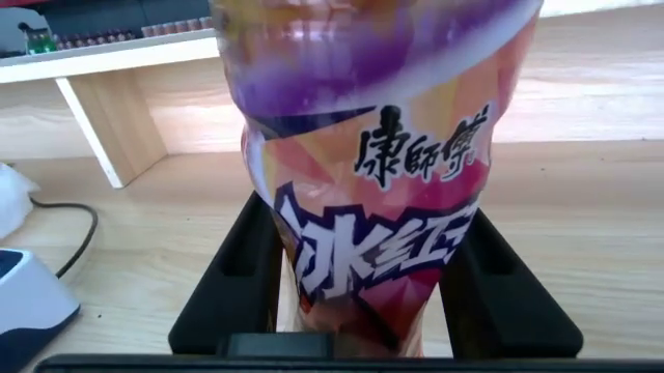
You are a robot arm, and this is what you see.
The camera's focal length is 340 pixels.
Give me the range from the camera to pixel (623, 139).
roughly 34.2cm

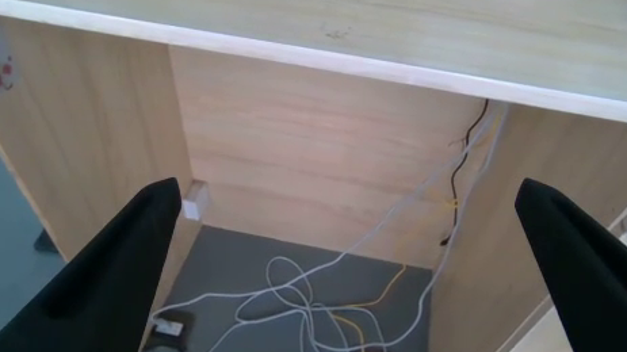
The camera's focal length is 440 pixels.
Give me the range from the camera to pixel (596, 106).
roughly 36.4cm

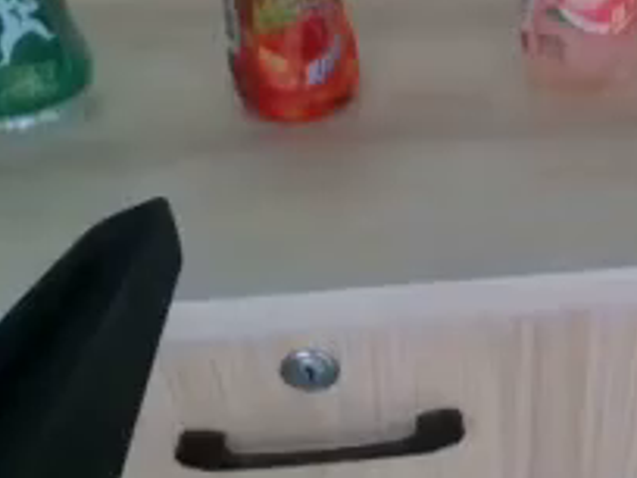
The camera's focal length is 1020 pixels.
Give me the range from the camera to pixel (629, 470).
roughly 42.0cm

